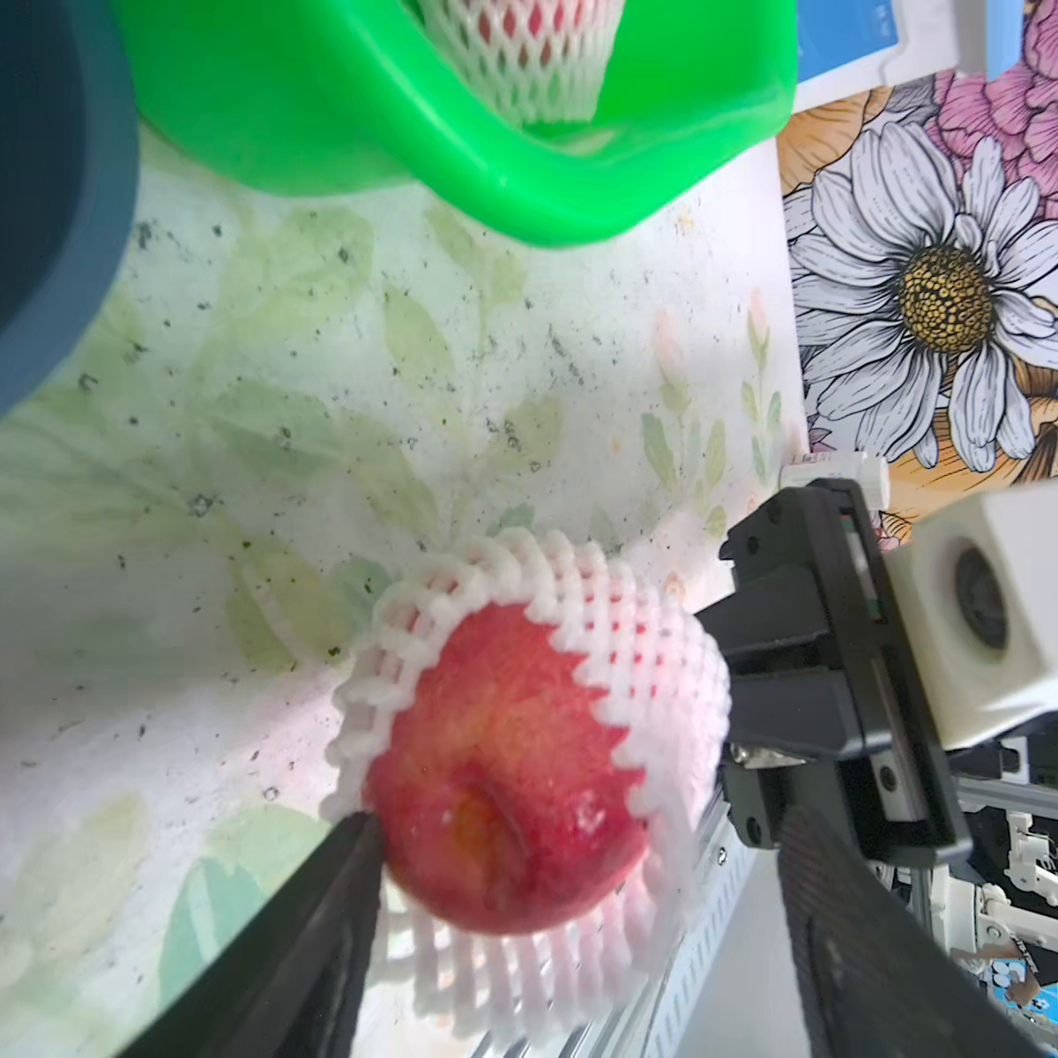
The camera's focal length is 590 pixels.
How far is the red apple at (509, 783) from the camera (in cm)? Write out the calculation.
Actual size ~ 4.5 cm
Endpoints: (409, 708), (628, 872)
Size in the image = sqrt((628 - 409)**2 + (872 - 708)**2) = 274 px
Depth = focal length * actual size / size in the image = 590 * 4.5 / 274 = 9.7 cm
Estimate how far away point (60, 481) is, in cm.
11.9
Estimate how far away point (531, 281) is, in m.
0.247
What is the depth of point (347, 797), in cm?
9.9
